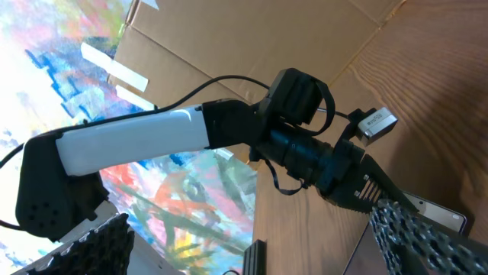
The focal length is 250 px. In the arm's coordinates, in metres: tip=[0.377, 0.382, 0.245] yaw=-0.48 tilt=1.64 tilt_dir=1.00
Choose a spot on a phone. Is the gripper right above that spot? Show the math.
Phone: pixel (367, 263)
Where the gripper would land: below the image
Gap right in the image ≈ -0.060 m
Gap up in the image ≈ 0.175 m
Image right, in the arm's axes = (cos(yaw), sin(yaw)) = (cos(-0.48), sin(-0.48)) = (0.887, -0.462)
Image up, in the arm's axes = (-sin(yaw), cos(yaw)) = (0.462, 0.887)
Move = gap right × image right + gap up × image up = -0.060 × (0.887, -0.462) + 0.175 × (0.462, 0.887) = (0.028, 0.183) m
Target = tip + move = (0.377, 0.382) + (0.028, 0.183) = (0.405, 0.565) m
Distance to move = √(0.028² + 0.183²) = 0.185 m
Lined up (within 0.02 m)? 0.185 ≥ 0.02, so no
